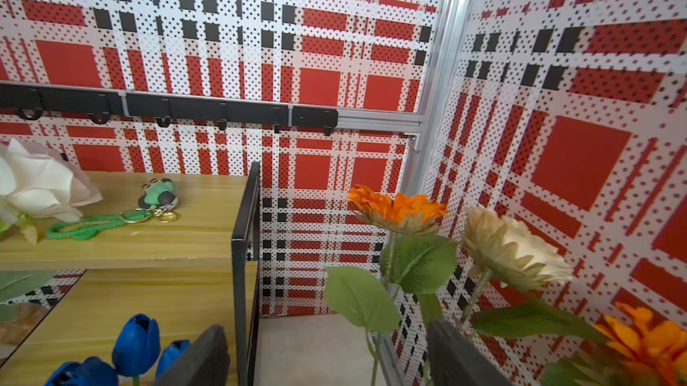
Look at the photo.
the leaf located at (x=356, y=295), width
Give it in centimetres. approx. 4.9 centimetres
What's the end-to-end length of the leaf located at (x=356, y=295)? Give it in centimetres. approx. 8.3 centimetres
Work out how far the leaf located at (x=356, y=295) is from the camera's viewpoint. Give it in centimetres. approx. 25.0 centimetres
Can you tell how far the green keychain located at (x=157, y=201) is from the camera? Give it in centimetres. approx. 33.5 centimetres
